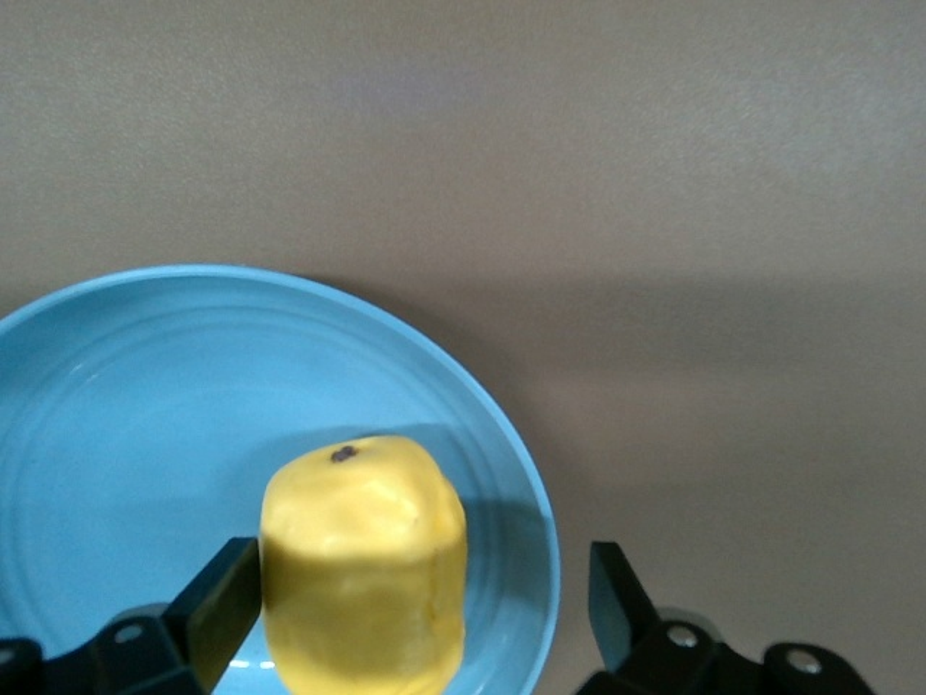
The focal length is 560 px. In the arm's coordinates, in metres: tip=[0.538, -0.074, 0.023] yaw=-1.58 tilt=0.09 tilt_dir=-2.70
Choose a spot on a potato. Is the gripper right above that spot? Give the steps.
Potato: at (366, 578)
Where the gripper would land: (429, 553)
Error right in the picture ≈ -0.015 m
Error up in the picture ≈ 0.007 m, after correcting for the viewing angle (in raw pixels, the point is below the landing spot)
Picture right, in the arm's axes = (cos(yaw), sin(yaw)) = (cos(-1.58), sin(-1.58)) = (-0.009, -1.000)
Picture up, in the arm's axes = (-sin(yaw), cos(yaw)) = (1.000, -0.009)
Move = error right × picture right + error up × picture up = -0.015 × (-0.009, -1.000) + 0.007 × (1.000, -0.009) = (0.007, 0.015) m
Target = tip + move = (0.538, -0.074) + (0.007, 0.015) = (0.545, -0.059) m
Length of the move = √(0.007² + 0.015²) = 0.017 m
Lined up (within 0.02 m)? 0.017 < 0.02, so yes
